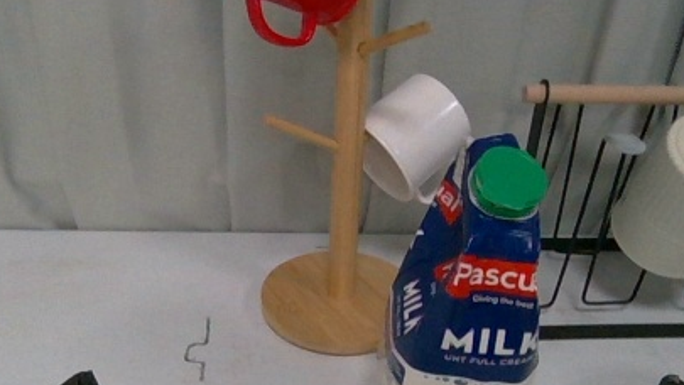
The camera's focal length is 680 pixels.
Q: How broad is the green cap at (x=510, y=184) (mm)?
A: That'd be about 32 millimetres.
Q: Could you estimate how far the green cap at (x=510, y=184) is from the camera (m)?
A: The green cap at (x=510, y=184) sits about 0.283 metres away.
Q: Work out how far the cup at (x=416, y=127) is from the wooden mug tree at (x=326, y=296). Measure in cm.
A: About 15.3 centimetres apart.
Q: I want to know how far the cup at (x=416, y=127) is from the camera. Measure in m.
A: Roughly 0.470 metres from the viewpoint.
